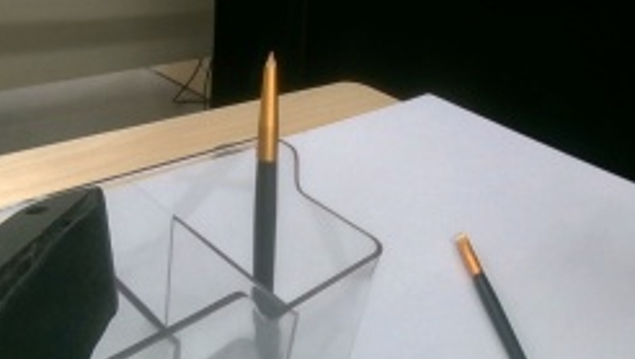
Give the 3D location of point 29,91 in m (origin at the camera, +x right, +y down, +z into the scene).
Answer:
(-0.939, -0.287, 1.831)

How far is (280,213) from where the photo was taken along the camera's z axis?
0.691 ft

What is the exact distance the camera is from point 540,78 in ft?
3.829

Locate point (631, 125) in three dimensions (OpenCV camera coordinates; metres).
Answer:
(0.607, -0.105, 1.068)

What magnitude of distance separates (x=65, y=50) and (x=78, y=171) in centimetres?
128.1

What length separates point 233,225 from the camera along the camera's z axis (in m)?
0.211

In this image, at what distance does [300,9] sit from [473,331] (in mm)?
1325

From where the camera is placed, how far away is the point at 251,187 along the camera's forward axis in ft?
0.690

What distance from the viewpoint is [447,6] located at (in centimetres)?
126.7

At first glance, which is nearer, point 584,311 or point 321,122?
point 584,311

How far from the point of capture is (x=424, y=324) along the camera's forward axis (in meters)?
0.285

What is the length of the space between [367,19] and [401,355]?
1.260 m

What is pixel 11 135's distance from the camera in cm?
167.2

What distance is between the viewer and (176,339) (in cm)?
11.9

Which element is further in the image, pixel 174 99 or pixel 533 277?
pixel 174 99

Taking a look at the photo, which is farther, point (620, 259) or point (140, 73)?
point (140, 73)

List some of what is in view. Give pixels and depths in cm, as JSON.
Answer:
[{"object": "holder", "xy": [205, 313], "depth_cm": 12.5}]

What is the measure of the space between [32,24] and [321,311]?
4.930 ft
